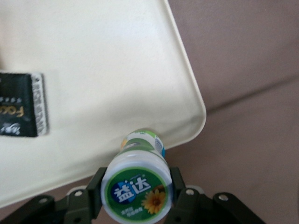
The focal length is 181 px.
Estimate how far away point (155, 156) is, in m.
0.136
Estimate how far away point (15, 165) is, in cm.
24.4
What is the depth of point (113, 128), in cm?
22.6
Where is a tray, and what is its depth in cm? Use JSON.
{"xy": [140, 70], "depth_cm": 20.8}
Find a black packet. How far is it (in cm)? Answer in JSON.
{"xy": [18, 104], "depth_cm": 19.4}
